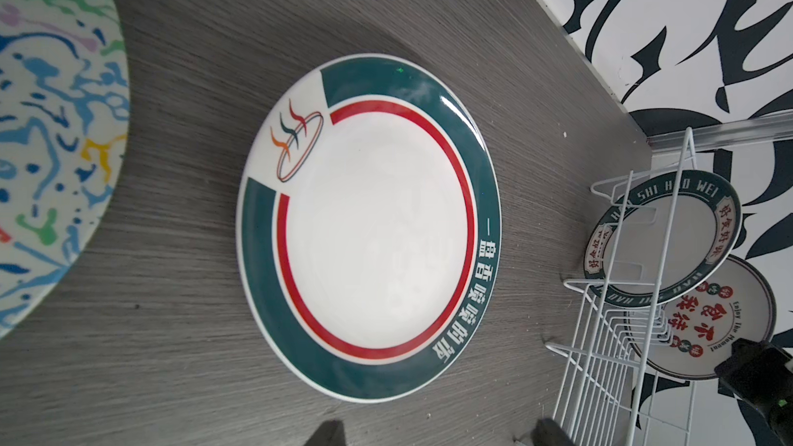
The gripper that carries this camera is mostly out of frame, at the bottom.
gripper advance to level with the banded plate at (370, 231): 14 cm
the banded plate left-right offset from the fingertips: Left 4 cm
